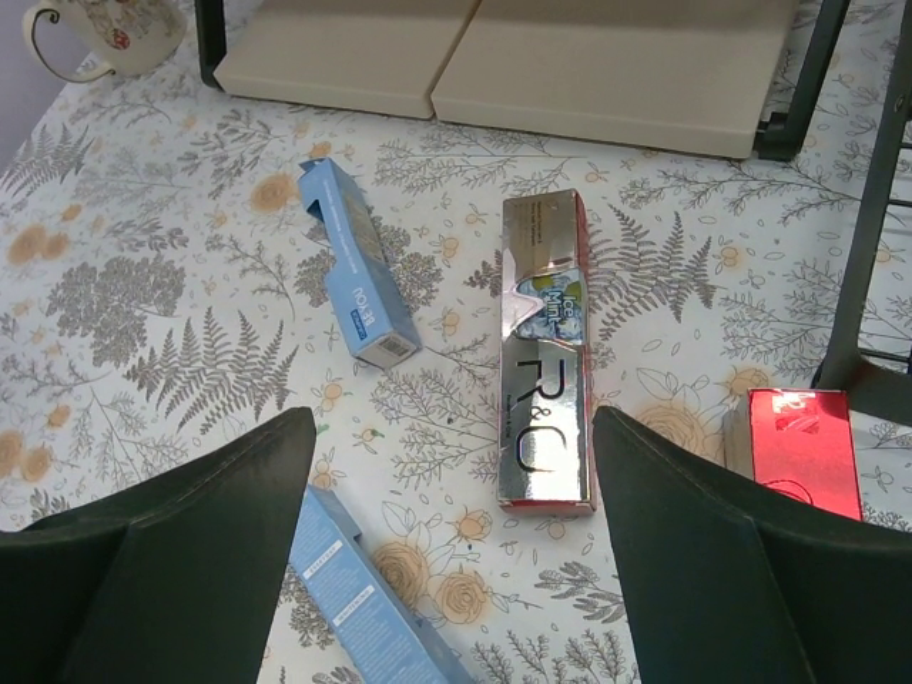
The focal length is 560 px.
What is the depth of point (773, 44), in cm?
35.3
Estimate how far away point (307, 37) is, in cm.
49.7
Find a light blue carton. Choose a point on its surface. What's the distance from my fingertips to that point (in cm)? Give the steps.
Where the fingertips would meet: at (451, 420), depth ≈ 14.9 cm
Light blue carton: at (394, 647), depth ≈ 27.4 cm
Forward = object depth - fingertip depth = 27.4 - 14.9 = 12.5 cm
Right of the fingertips ≈ -2.9 cm
Down from the fingertips ≈ 12.8 cm
Distance = √(forward² + right² + down²) = √(12.5² + (-2.9)² + 12.8²) = 18.1 cm
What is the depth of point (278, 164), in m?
0.48
